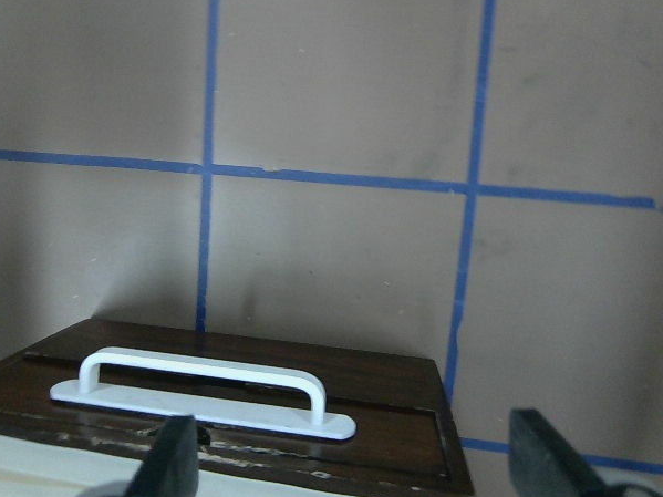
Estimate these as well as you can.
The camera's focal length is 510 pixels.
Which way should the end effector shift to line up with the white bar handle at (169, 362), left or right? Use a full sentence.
In the photo, the white bar handle at (169, 362) is found to the left of the gripper.
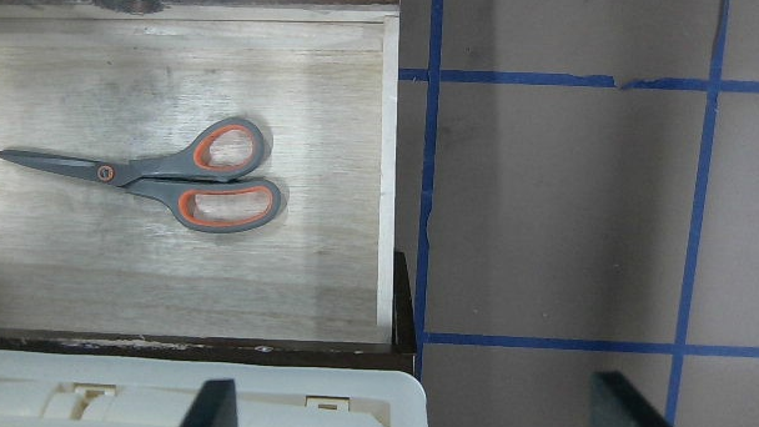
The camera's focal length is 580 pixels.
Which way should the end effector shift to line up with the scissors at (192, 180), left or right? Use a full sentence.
In the photo, the scissors at (192, 180) is found to the left of the gripper.
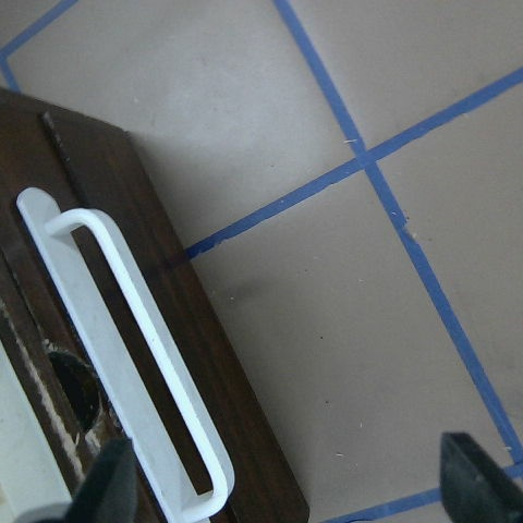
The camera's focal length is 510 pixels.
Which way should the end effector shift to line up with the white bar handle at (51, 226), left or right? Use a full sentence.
In the photo, the white bar handle at (51, 226) is found to the left of the gripper.
